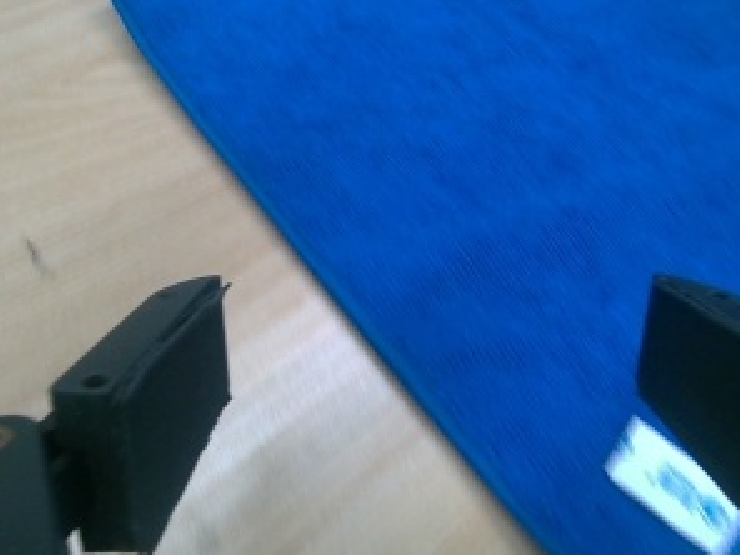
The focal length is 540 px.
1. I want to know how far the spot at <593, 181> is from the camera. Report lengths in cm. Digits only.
20.3
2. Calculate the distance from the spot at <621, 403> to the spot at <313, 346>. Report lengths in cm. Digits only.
9.4
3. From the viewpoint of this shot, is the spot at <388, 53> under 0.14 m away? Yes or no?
No.
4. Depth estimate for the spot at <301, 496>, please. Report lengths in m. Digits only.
0.143
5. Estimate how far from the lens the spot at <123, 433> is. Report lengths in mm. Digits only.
63
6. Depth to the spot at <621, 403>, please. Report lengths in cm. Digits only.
16.2
